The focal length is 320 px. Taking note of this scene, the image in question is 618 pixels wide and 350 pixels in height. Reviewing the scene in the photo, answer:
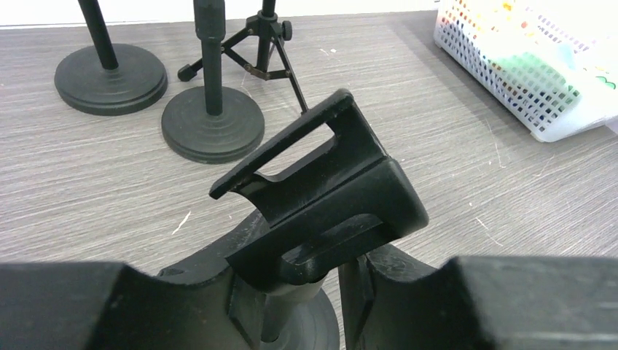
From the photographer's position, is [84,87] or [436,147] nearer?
[84,87]

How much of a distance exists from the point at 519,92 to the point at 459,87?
0.09 m

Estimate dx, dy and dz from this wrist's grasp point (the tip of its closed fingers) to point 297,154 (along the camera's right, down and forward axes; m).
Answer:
(-0.010, -0.042, 0.202)

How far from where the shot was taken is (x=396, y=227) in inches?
3.03

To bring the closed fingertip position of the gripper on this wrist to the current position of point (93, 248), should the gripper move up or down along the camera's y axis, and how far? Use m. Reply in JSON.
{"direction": "down", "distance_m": 0.040}

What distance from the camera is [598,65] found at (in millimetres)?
508

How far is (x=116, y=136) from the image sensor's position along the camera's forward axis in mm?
319

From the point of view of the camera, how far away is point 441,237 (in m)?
0.32

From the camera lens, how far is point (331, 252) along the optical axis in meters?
0.08

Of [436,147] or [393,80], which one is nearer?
[436,147]

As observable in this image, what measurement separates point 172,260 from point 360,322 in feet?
0.71

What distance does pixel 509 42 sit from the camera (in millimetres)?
432

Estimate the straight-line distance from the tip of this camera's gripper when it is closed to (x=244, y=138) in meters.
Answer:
0.20

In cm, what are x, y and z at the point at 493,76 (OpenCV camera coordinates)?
(28.5, -15.6, 48.2)

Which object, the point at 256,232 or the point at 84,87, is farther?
the point at 84,87

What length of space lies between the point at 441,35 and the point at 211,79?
0.44 m

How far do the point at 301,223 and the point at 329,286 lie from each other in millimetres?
209

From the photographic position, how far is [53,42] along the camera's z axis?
0.38 metres

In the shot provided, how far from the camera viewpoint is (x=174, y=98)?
0.35 m

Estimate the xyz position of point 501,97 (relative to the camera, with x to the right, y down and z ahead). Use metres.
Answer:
(0.298, -0.123, 0.482)

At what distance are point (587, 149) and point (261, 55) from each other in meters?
0.50

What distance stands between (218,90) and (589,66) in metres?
0.58

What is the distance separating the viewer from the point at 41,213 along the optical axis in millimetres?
259

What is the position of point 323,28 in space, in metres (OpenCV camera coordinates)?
(0.024, -0.250, 0.529)

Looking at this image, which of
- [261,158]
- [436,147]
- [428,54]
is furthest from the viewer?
[428,54]

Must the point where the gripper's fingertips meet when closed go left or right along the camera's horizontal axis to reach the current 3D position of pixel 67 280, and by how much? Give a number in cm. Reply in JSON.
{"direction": "left", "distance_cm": 2.3}

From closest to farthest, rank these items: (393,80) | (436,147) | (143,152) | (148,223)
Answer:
(148,223) < (143,152) < (436,147) < (393,80)
